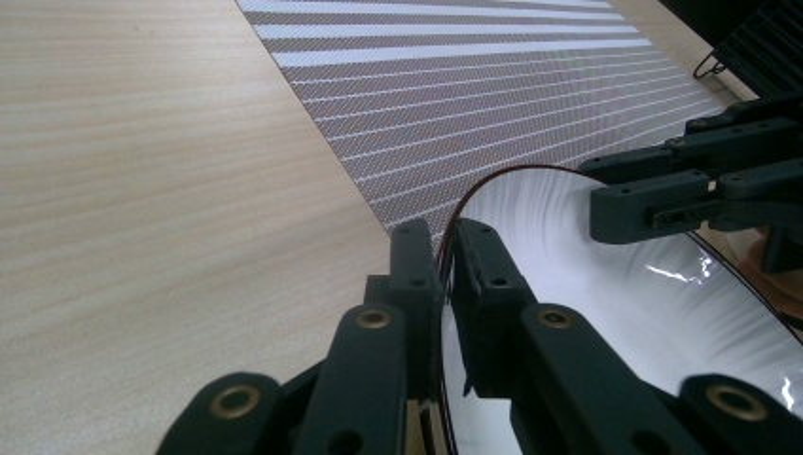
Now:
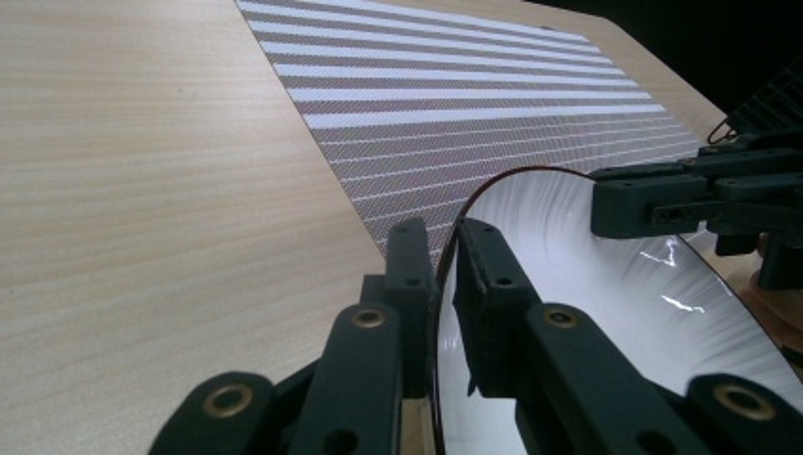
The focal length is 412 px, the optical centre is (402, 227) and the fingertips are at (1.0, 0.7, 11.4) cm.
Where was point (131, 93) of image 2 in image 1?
[81, 31]
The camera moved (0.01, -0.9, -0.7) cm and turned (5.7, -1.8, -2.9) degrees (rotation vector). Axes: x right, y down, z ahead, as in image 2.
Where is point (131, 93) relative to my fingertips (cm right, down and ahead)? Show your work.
In image 1: (81, 31)
Lens distortion: small
With the camera's turn undone = (81, 31) rotated by (-5.7, 1.8, 2.9) degrees = (123, 68)
Shift in y = 68 - 93 = -25 px
Pixels from centre = 68 - 227 = -159 px
Depth = (focal length · move down - pixels from centre · move ahead) / shift = (412 · (-0.9) - (-159) · (-0.7)) / (-25) = (-370.8 - 111.3) / (-25) = -482.1 / (-25) = 19.3 cm
Right of the camera = (x - centre x) · depth / focal length = (131 - 402) · 19.3 / 412 = -12.7 cm
Down from the camera = (y - centre y) · depth / focal length = (93 - 227) · 19.3 / 412 = -6.3 cm
From the fingertips = (right, down, depth) - fingertips = (-12.7, -6.3, 19.3) - (1.0, 0.7, 11.4) = (-13.7, -7.0, 7.9) cm
Would the fingertips close on that exact spot? no
